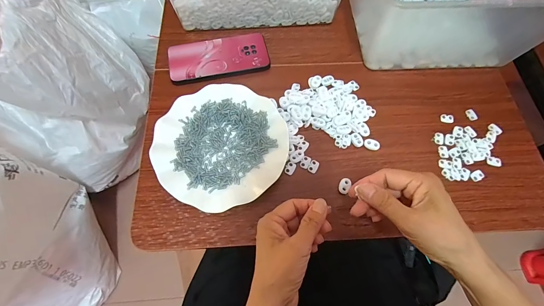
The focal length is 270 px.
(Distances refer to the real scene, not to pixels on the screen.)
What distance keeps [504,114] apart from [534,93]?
0.142 metres

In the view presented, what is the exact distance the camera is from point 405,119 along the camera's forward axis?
42.6 cm

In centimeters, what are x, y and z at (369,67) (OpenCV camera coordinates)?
(16.4, -14.5, 46.4)

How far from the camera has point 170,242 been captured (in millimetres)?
355

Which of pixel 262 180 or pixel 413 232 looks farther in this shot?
pixel 262 180

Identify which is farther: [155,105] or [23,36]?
[23,36]

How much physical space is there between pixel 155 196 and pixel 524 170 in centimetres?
52.5

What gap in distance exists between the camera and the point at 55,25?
556 mm

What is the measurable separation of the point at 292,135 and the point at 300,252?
0.607 feet

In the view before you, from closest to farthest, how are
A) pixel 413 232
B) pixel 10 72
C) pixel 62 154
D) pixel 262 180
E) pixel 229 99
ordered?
pixel 413 232 < pixel 262 180 < pixel 229 99 < pixel 10 72 < pixel 62 154

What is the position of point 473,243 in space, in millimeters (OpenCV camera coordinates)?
(185, 83, 251)

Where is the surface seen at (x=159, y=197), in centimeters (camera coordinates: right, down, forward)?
(-15.5, 6.1, 37.6)

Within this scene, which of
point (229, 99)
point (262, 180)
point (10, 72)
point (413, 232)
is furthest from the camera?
point (10, 72)

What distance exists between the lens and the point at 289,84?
0.448 m

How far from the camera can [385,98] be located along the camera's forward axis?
0.440 meters

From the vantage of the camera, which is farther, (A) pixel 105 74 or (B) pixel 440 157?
(A) pixel 105 74

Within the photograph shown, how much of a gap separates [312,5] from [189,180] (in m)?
0.353

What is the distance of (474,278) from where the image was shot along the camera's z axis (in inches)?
9.94

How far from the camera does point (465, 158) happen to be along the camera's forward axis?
1.300ft

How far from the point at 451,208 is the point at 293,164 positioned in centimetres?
19.4

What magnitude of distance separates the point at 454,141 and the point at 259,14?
372 mm

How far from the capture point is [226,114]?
1.350 ft

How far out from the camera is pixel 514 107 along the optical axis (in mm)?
434
